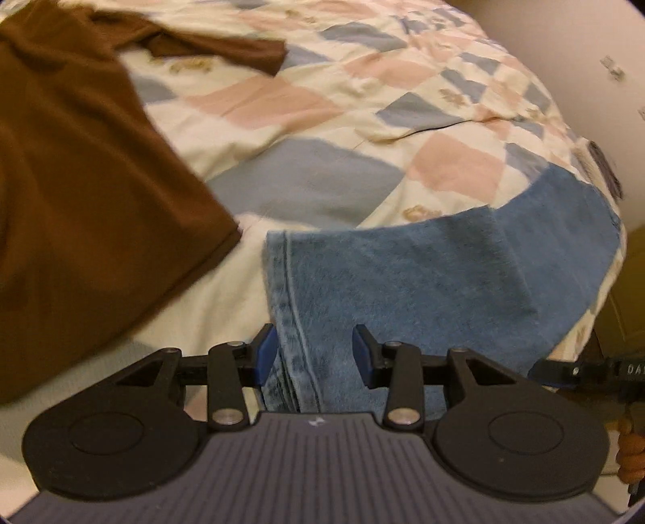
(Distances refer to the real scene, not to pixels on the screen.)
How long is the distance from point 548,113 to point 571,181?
1.670ft

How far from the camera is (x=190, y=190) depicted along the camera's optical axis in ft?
0.625

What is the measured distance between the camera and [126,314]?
0.153 meters

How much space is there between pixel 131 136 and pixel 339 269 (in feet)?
0.620

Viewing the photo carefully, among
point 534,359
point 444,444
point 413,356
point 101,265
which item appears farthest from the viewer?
point 534,359

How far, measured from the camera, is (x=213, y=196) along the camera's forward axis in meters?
0.205

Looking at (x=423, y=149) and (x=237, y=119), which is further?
(x=423, y=149)

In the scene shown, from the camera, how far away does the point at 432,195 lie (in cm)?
32.3

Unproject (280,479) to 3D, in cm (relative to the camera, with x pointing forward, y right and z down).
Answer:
(4.3, -0.7, 3.9)

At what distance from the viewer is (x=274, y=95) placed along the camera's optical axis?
0.313 m

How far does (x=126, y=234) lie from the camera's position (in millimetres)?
150

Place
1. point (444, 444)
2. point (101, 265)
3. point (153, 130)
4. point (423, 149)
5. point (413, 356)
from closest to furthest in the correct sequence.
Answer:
point (444, 444), point (413, 356), point (101, 265), point (153, 130), point (423, 149)

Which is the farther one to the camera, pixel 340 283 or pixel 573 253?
pixel 573 253

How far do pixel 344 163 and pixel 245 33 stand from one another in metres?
0.284

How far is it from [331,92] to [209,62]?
0.165 m

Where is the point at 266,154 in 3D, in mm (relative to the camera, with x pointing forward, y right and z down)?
(262, -49, -99)

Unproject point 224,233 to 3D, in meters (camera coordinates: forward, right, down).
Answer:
(0.206, -0.067, -0.019)

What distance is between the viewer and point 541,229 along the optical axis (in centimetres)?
35.5

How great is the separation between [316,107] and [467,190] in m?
0.219

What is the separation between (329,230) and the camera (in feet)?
0.814

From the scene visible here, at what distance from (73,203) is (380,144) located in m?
0.321

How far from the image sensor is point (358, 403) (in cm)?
20.4

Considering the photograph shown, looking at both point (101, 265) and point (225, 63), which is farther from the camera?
point (225, 63)
